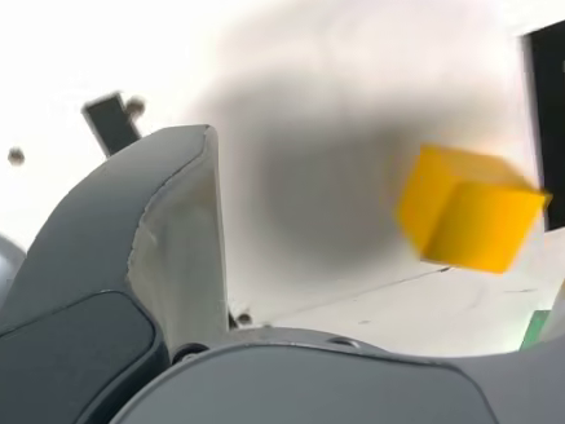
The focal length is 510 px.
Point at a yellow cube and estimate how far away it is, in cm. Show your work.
Location: (466, 210)
Edges: (401, 195), (532, 224)
Span in pixels = sqrt((532 - 401)^2 + (224 - 195)^2) = 134 px
Physical span: about 5.6 cm
Distance from the camera = focal length * physical span / span in pixels = 510 * 5.6 / 134 = 21.3 cm
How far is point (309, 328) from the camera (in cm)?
28.8
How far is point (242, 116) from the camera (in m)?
0.232
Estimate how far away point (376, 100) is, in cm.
22.7
